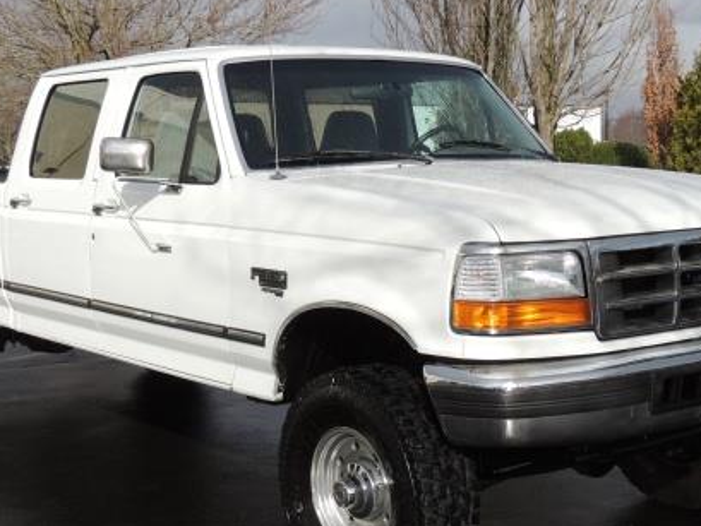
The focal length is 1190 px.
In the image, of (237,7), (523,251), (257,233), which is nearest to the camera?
(523,251)

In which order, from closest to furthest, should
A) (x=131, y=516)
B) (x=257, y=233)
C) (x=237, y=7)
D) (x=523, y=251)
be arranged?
(x=523, y=251)
(x=257, y=233)
(x=131, y=516)
(x=237, y=7)

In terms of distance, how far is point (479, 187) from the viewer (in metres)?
4.36

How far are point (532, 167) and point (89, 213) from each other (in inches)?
82.9

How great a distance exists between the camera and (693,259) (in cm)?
421

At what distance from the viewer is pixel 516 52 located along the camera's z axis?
15.0 metres

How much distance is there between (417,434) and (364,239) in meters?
0.70

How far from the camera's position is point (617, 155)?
36.4m

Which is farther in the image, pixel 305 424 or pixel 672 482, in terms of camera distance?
pixel 672 482

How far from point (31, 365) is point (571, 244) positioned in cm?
653

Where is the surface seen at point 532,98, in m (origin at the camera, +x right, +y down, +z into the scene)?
(2.31, -2.09, 15.27)

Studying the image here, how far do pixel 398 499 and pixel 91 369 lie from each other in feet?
18.3

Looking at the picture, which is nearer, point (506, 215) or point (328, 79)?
point (506, 215)

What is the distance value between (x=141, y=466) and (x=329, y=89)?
7.59ft

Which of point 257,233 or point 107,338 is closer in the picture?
point 257,233

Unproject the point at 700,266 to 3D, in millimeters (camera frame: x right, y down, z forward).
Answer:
(1224, 12, 4199)

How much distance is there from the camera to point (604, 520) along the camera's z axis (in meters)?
5.28

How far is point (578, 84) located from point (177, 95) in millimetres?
10910

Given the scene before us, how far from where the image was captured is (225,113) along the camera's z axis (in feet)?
16.5

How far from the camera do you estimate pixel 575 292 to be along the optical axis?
3.90 meters

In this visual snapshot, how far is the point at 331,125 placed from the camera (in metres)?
5.24

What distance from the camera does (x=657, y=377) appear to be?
390 centimetres

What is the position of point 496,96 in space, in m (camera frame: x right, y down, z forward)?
(0.72, -0.83, 5.96)
